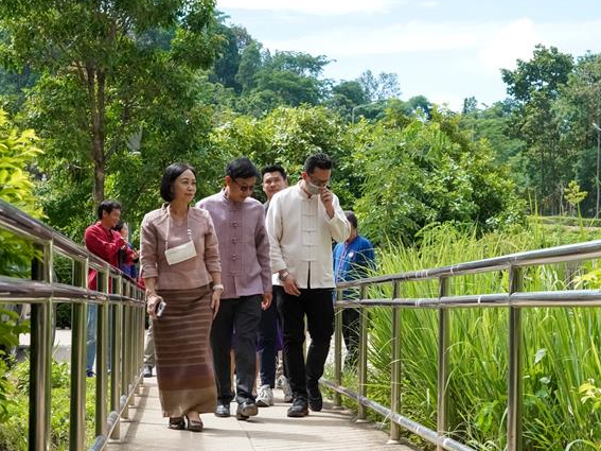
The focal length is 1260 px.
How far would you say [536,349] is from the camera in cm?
532

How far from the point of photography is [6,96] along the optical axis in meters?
22.4

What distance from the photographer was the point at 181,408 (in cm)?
796

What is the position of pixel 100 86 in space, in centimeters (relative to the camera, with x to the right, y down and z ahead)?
(-357, -247, 2252)

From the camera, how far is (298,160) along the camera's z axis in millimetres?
29440

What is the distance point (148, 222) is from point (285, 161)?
21.0 metres

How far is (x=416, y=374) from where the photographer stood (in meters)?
7.21

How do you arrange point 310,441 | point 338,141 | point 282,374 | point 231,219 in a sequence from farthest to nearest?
point 338,141 > point 282,374 > point 231,219 > point 310,441

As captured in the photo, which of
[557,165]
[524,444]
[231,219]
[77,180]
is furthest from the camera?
[557,165]

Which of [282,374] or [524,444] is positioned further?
[282,374]

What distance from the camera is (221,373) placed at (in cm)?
898

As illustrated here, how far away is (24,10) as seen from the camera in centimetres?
2162

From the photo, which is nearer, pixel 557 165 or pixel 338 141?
pixel 338 141

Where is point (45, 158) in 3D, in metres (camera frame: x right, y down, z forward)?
(-4.47, -1.17, 22.12)

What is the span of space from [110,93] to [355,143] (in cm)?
868

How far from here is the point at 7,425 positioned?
12.9ft

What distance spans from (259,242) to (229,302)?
0.48 meters

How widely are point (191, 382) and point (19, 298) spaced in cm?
495

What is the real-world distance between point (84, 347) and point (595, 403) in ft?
6.18

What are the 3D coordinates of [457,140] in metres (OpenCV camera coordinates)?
(4.50, -2.43, 36.23)

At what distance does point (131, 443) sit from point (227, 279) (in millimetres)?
1776

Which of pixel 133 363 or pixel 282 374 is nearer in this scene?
pixel 133 363

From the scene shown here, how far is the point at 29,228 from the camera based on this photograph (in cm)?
325
